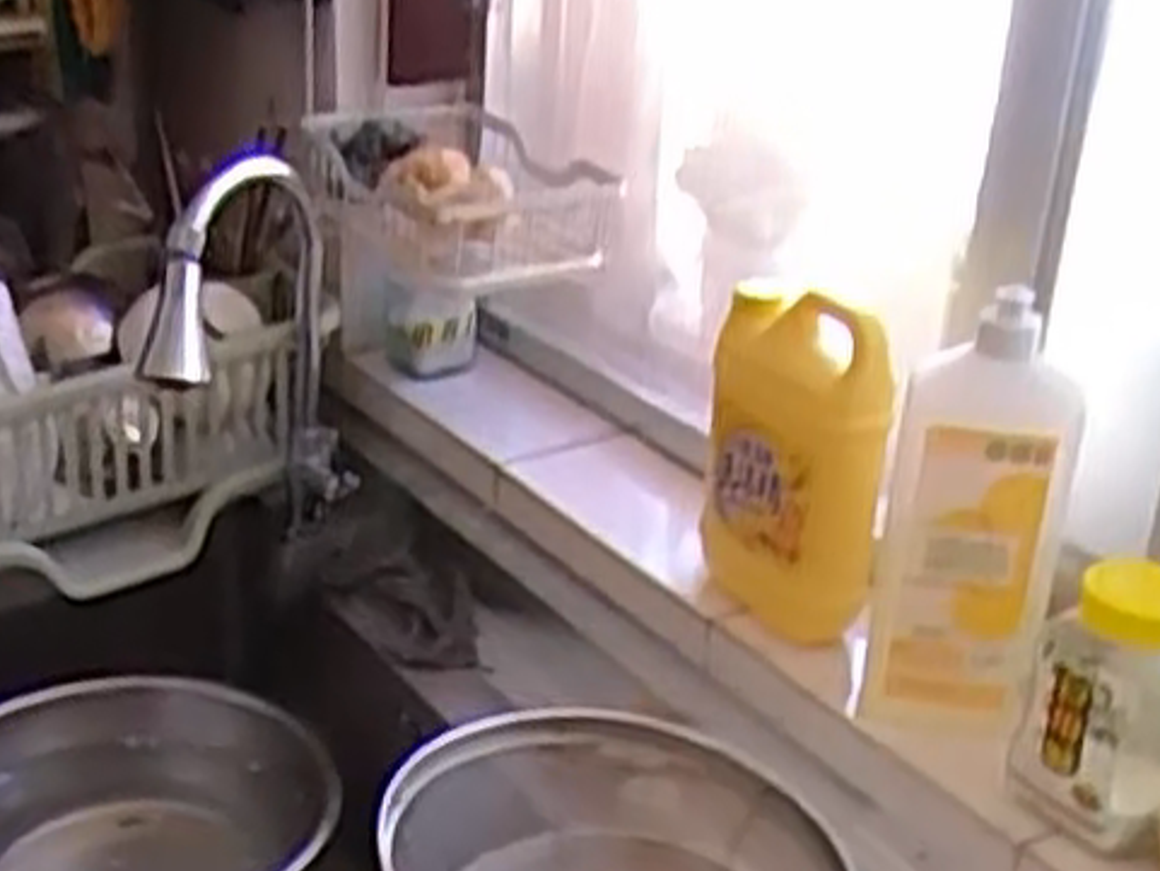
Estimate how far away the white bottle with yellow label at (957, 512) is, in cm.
89.4
